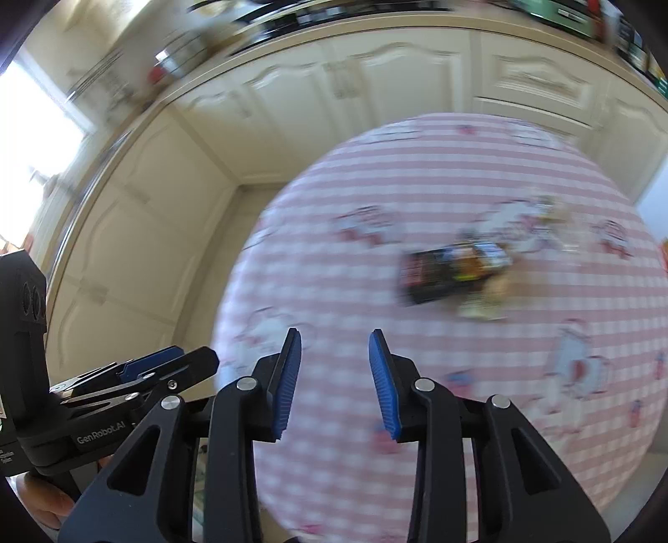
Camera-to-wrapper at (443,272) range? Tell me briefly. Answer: The wrapper at (443,272) sits about 197mm away.
